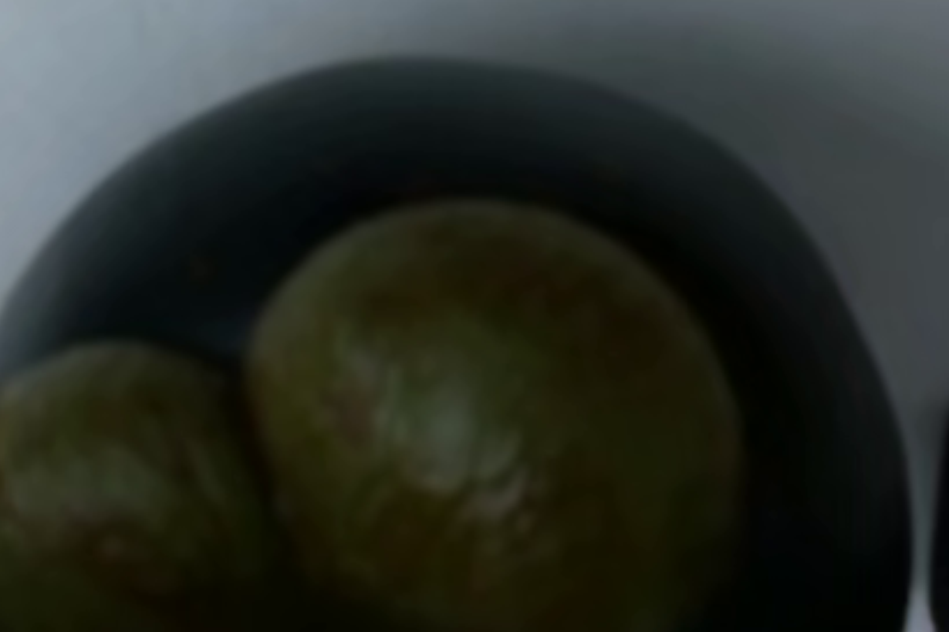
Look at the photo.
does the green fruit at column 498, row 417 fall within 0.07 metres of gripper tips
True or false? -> true
